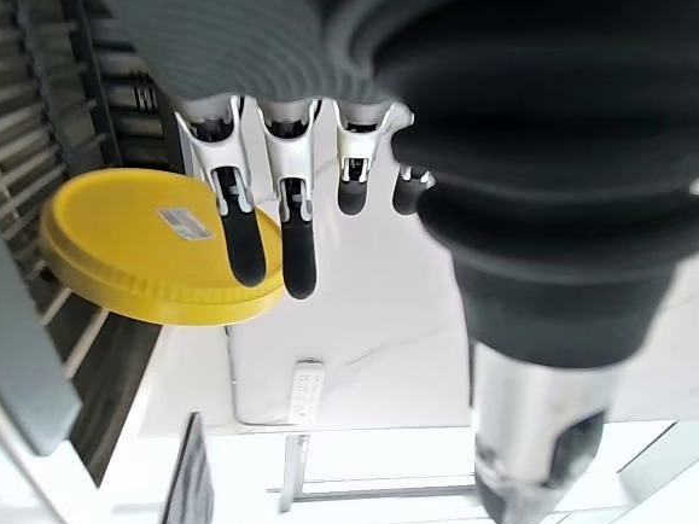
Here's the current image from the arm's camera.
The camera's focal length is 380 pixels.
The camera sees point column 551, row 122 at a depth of 5.2 cm.
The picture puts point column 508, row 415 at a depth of 7.3 cm.
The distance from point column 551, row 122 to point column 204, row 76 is 6.8 cm.
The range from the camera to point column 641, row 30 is 4.4 cm.
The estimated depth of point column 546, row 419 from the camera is 7.0 cm.
